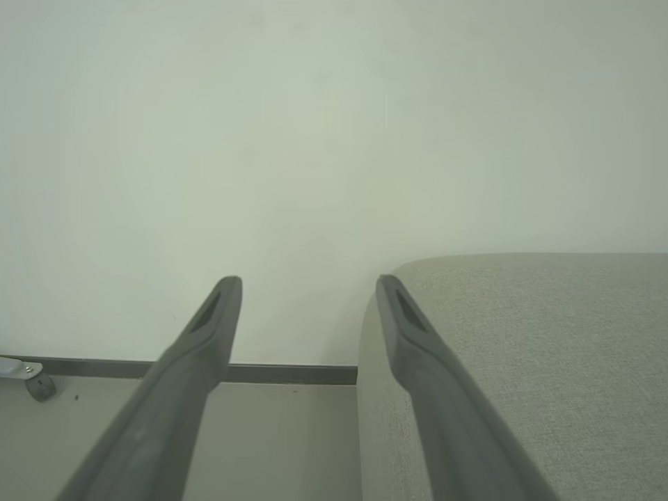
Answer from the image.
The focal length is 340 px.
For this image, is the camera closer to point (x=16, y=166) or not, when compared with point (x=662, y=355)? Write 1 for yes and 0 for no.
0

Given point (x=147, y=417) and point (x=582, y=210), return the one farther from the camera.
Point (x=582, y=210) is further away.

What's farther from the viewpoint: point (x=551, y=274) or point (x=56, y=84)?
Point (x=56, y=84), it's more distant.

